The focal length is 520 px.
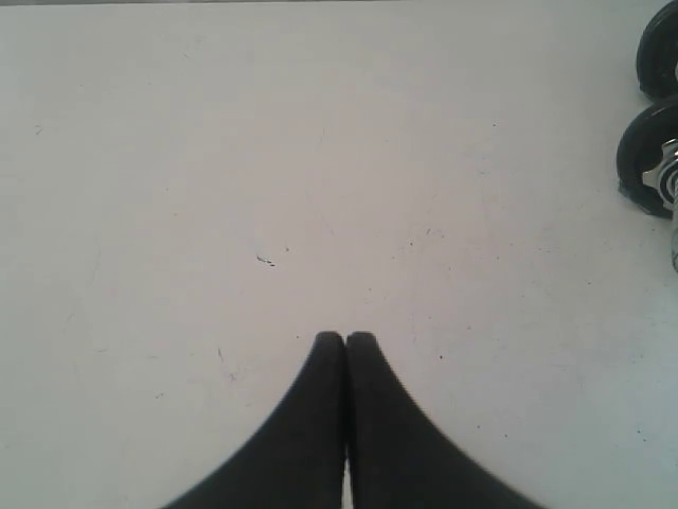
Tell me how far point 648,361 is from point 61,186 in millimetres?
382

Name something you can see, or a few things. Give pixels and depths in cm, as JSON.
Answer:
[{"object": "disc", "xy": [649, 160], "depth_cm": 32.5}]

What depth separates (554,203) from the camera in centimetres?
35.8

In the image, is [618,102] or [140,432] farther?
[618,102]

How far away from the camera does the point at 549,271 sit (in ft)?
1.020

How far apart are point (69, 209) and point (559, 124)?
14.95 inches

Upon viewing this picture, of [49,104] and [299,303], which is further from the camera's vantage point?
[49,104]

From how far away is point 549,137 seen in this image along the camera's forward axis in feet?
1.377

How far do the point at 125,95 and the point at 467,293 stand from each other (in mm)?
357

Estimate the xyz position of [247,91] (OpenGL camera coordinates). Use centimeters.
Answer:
(-8.3, 12.8, -48.1)

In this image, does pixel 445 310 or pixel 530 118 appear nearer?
pixel 445 310

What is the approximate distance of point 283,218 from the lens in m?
0.347

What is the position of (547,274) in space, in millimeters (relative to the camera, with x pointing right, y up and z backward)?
(124, -25, -309)

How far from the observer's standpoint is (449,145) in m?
0.412

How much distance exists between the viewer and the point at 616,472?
8.77 inches

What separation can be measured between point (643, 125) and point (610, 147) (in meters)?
0.091

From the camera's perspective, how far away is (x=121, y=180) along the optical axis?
381 millimetres

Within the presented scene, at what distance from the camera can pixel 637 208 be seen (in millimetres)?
355
